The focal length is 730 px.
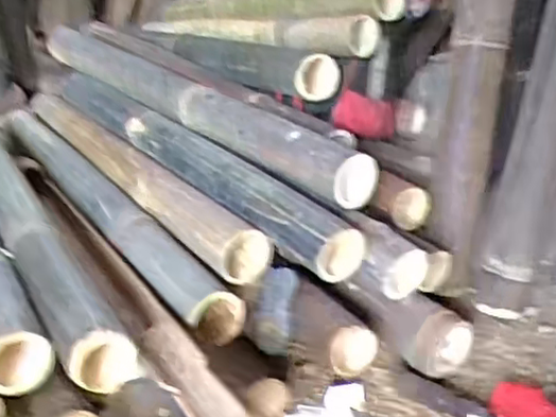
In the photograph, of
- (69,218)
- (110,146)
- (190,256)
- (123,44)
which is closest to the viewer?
(190,256)

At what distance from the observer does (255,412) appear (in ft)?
2.432

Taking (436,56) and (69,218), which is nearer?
(69,218)

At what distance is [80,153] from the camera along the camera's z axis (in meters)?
0.982

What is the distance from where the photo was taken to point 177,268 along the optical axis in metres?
0.716

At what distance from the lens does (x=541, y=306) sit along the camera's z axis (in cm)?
87.0

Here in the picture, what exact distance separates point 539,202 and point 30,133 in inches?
27.89

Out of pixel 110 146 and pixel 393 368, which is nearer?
pixel 393 368

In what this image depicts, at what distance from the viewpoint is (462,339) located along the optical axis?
2.601 feet

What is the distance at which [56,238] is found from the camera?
0.741 m

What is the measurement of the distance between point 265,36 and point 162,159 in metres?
0.281

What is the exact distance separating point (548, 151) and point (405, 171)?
0.212 m

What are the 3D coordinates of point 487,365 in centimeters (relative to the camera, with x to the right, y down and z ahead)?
(22.5, 16.9, 79.1)

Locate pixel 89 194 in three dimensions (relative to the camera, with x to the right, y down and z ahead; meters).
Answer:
(-0.228, -0.017, 0.879)

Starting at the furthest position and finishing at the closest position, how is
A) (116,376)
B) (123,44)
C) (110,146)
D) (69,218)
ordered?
(123,44) → (110,146) → (69,218) → (116,376)

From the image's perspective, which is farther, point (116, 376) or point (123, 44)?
point (123, 44)

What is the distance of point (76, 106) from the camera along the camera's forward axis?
1.068m

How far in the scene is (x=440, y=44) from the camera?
3.881 feet

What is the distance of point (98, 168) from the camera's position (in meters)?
0.930

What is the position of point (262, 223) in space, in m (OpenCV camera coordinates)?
(-0.015, 0.015, 0.718)

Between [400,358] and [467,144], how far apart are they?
0.790ft

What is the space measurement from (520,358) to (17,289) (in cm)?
52.5

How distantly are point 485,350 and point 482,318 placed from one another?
0.157 ft
